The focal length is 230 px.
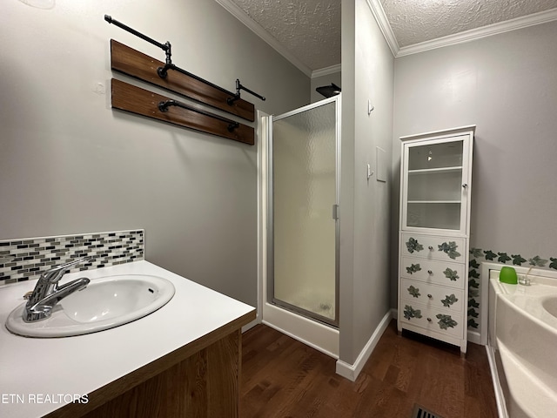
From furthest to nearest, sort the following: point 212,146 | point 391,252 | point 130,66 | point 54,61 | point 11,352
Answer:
point 391,252, point 212,146, point 130,66, point 54,61, point 11,352

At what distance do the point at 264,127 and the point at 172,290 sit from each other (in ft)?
5.42

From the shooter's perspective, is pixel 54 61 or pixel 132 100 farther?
pixel 132 100

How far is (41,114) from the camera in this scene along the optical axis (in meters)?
0.97

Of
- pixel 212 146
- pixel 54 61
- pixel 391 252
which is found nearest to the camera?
pixel 54 61

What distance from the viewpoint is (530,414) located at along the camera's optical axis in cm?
95

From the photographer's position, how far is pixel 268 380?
1.48 m

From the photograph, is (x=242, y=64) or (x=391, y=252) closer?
(x=242, y=64)

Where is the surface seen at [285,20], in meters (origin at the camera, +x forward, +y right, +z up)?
(1.87, 0.06, 1.54)

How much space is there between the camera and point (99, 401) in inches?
16.7

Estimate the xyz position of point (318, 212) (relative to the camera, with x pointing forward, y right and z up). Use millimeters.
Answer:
(1892, 326, -32)

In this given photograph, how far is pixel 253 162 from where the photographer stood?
2.01m

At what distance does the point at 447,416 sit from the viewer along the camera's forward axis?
4.09 feet

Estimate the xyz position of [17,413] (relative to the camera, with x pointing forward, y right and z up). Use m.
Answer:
(0.37, -0.42, -0.33)

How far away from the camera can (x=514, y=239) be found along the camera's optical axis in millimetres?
1798

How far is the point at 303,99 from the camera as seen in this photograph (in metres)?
2.60

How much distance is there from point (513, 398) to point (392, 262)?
132 cm

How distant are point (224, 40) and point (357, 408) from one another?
257 cm

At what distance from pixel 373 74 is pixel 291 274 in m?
1.76

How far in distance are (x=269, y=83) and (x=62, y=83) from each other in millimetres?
1541

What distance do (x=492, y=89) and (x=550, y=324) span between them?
174 cm

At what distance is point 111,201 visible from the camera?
1170mm

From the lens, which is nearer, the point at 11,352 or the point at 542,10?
the point at 11,352
